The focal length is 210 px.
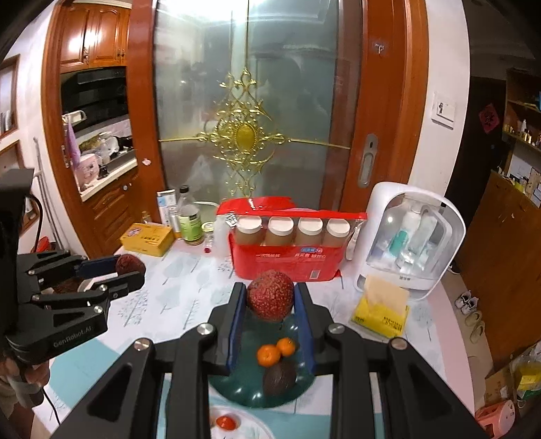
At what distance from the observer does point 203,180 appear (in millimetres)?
679

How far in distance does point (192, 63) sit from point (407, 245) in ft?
2.569

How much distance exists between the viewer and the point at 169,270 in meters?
0.570

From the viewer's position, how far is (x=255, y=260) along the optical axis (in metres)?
0.498

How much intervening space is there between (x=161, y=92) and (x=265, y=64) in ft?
1.090

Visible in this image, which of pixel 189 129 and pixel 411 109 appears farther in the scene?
pixel 189 129

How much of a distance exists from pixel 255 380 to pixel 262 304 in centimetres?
33.9

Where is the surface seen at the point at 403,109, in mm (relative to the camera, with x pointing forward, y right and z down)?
(419, 342, -292)

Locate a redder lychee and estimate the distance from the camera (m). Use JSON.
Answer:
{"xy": [271, 294], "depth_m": 0.118}

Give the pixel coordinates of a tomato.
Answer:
(226, 421)

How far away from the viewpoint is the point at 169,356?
6.0cm

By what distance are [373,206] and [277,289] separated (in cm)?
40.5

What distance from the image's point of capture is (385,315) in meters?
0.393

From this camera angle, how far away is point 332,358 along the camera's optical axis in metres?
0.062

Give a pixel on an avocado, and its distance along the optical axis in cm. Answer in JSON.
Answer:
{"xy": [279, 378], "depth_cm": 29.3}

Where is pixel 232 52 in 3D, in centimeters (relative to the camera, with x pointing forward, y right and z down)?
(44.8, -10.4, -46.4)

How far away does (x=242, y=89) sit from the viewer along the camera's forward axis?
50.5cm

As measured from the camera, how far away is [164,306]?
462mm

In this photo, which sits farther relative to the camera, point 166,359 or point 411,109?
point 411,109

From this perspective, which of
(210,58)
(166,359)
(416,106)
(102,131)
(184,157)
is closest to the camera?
(166,359)
